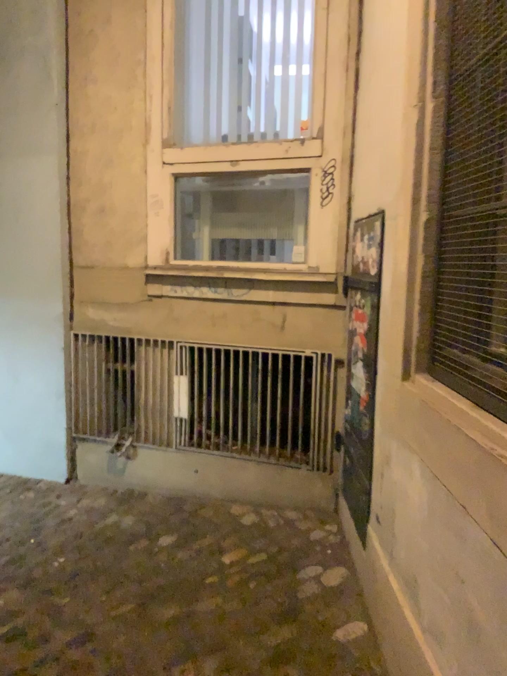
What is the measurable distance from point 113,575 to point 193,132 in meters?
2.25

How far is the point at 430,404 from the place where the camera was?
4.65 feet

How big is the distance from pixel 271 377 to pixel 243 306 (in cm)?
40

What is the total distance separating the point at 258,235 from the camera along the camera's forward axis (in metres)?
2.89

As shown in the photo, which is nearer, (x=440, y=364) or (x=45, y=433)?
(x=440, y=364)

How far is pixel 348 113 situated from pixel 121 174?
4.02ft

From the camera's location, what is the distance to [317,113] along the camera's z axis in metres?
2.58

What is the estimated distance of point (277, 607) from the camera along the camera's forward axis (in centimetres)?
206

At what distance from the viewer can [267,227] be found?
288cm

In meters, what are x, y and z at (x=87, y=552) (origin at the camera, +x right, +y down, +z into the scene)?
(-0.74, 0.99, 2.51)

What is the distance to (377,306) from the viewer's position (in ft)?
6.53

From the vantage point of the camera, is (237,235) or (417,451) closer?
(417,451)

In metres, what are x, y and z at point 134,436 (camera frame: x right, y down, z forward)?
(-0.66, 0.59, 3.17)

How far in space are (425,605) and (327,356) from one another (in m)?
1.42

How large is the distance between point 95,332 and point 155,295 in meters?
0.44

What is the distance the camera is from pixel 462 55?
1.44 meters

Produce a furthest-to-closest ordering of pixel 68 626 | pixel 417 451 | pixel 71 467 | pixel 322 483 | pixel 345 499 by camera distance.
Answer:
pixel 71 467 > pixel 322 483 > pixel 345 499 > pixel 68 626 > pixel 417 451

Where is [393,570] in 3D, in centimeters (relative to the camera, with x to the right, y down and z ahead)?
(44, 74, 175)

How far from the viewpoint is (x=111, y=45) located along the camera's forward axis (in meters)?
2.94

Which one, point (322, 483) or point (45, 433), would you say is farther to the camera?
point (45, 433)

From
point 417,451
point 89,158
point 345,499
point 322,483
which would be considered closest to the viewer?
point 417,451

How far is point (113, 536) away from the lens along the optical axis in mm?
2652

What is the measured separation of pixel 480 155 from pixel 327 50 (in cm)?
143
